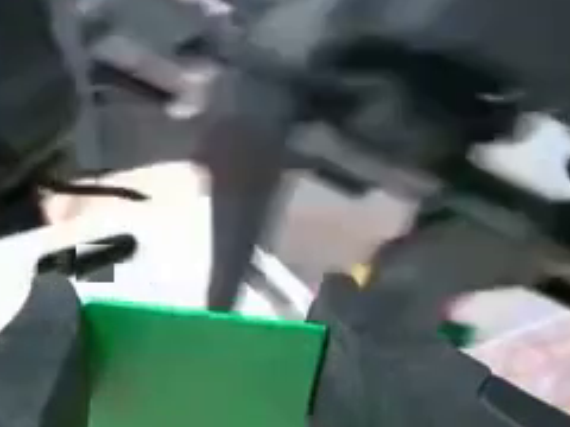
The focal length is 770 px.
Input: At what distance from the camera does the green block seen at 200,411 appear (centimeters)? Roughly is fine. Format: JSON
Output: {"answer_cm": 10}
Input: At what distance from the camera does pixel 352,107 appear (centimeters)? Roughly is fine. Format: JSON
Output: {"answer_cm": 21}
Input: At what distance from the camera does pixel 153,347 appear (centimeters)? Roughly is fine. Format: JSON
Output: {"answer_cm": 9}
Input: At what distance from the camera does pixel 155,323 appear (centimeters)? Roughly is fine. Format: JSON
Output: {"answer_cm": 9}
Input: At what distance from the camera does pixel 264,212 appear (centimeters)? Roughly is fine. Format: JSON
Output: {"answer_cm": 21}
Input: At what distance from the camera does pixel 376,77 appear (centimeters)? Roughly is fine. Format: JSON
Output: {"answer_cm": 20}
